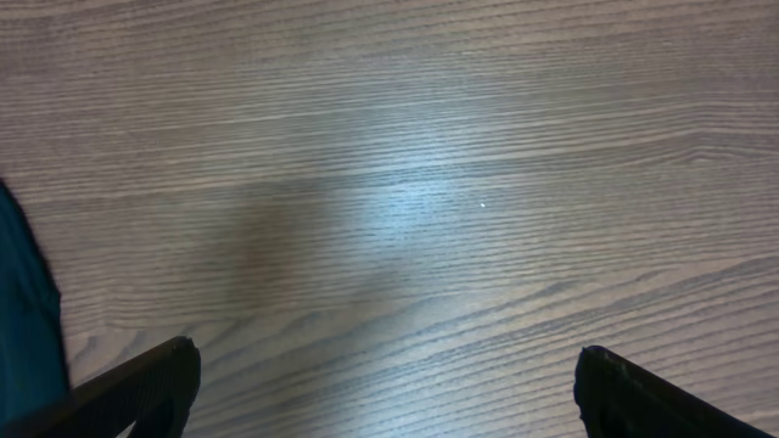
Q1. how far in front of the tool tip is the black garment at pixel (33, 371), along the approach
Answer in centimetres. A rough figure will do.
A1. 11 cm

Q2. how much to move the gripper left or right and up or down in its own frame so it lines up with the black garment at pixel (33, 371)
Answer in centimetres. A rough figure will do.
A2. left: 23 cm / down: 12 cm

